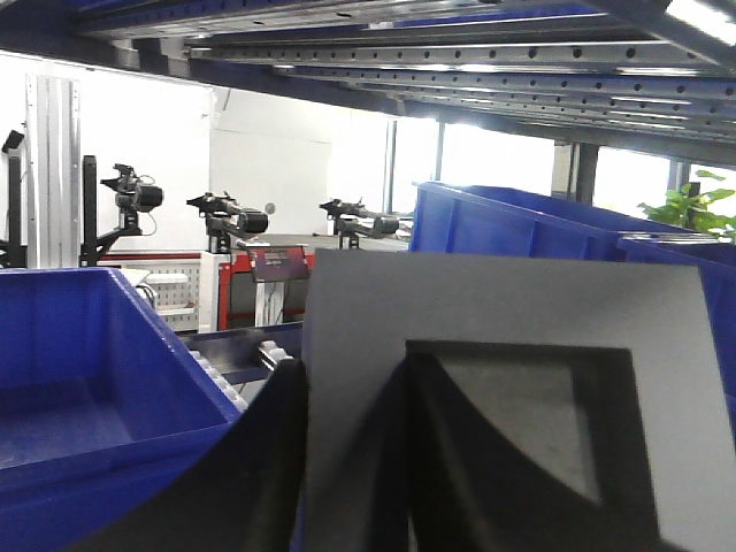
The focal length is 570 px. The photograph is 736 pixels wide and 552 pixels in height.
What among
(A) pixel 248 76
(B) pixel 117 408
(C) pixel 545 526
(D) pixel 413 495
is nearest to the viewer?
(C) pixel 545 526

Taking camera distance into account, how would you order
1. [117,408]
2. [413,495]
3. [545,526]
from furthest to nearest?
[117,408] → [413,495] → [545,526]

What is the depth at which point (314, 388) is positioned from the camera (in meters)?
0.109

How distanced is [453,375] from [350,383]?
0.072 feet

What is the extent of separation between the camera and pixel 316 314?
113mm

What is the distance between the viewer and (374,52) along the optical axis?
635 mm

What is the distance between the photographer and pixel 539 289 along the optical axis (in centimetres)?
12.3

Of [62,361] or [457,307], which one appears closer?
[457,307]

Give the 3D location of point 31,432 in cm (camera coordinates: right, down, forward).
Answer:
(-38.3, 21.6, 68.4)

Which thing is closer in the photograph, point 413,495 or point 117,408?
point 413,495

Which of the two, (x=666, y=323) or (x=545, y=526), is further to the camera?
(x=666, y=323)

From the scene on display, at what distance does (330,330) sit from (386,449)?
0.081ft

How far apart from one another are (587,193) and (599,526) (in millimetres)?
1099

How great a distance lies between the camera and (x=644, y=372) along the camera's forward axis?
11.9cm

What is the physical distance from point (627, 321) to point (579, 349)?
1.4cm

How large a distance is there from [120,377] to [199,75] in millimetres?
495

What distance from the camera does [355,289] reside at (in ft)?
0.380

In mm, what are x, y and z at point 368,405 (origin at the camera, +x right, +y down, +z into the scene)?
(3, 29, 107)

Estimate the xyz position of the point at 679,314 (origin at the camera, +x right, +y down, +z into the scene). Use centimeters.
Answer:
(7.1, 1.4, 12.6)

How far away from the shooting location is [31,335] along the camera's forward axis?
772 mm

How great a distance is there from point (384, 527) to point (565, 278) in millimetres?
64

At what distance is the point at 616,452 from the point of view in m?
0.116

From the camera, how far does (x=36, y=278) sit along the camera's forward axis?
29.65 inches
